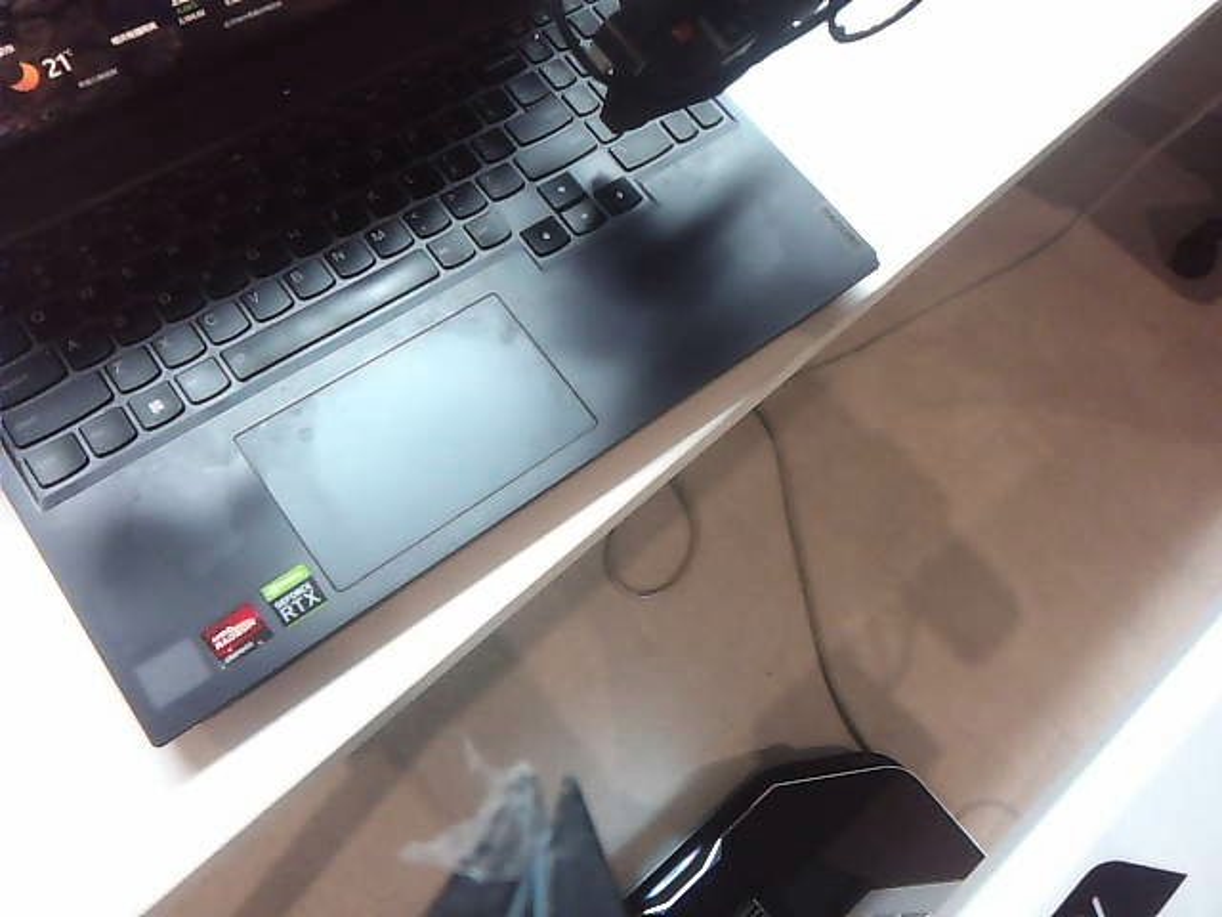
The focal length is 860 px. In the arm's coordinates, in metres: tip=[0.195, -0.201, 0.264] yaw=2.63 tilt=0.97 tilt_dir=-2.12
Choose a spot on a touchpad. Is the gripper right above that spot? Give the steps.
Touchpad: at (392, 449)
Going straight down, the gripper lands at: (550, 864)
Gap right in the picture ≈ -0.072 m
Gap up in the picture ≈ 0.145 m
Picture right, in the arm's axes = (cos(yaw), sin(yaw)) = (cos(2.63), sin(2.63)) = (-0.872, 0.490)
Picture up, in the arm's axes = (-sin(yaw), cos(yaw)) = (-0.490, -0.872)
Move = gap right * picture right + gap up * picture up = -0.072 * (-0.872, 0.490) + 0.145 * (-0.490, -0.872) = (-0.008, -0.162) m
New position = tip + move = (0.195, -0.201) + (-0.008, -0.162) = (0.187, -0.363) m
Length of the move = sqrt((-0.008)^2 + (-0.162)^2) = 0.162 m
Lined up (within 0.02 m)? 0.162 >= 0.02, so no
